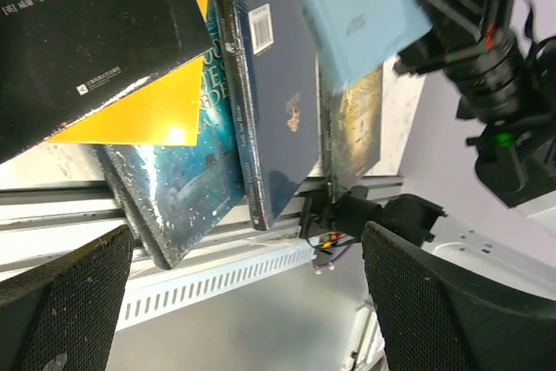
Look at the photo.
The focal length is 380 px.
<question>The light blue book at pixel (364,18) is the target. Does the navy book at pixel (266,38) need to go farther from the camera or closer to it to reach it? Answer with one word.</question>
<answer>closer</answer>
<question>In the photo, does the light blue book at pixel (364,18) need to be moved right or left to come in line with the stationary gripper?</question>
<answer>left</answer>
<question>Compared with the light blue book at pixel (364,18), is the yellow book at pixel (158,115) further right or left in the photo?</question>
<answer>left</answer>
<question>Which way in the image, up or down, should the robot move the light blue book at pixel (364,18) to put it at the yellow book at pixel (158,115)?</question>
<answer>down</answer>
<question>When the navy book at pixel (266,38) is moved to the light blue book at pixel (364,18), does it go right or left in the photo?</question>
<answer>right</answer>
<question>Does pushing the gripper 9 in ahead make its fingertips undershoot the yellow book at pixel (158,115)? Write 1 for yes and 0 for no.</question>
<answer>0</answer>
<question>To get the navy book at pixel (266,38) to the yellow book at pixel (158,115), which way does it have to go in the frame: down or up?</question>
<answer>down</answer>
